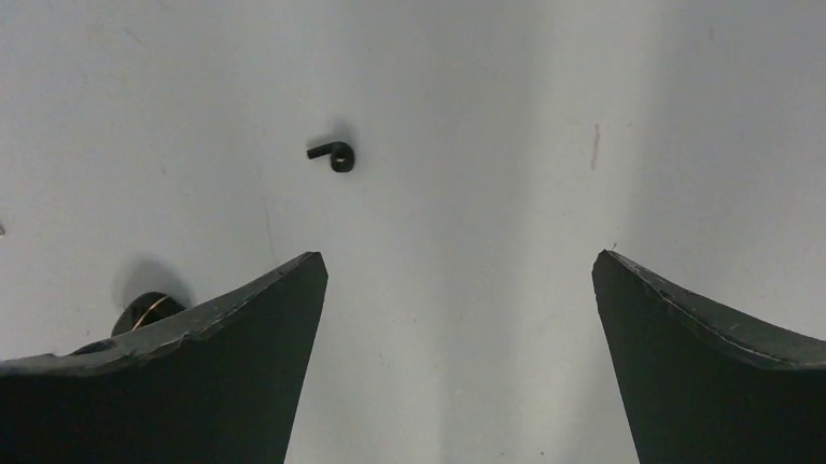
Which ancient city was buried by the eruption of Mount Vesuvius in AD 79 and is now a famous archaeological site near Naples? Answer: The city was Pompeii.
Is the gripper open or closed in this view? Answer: It is open
lateral offset of the spot located at x=334, y=154 from the gripper fingers? Roughly is fine. Answer: left: 3 inches
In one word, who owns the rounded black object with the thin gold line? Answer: Unknown
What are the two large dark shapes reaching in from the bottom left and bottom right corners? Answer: Gripper fingers
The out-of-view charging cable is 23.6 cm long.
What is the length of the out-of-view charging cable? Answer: 23.6 cm
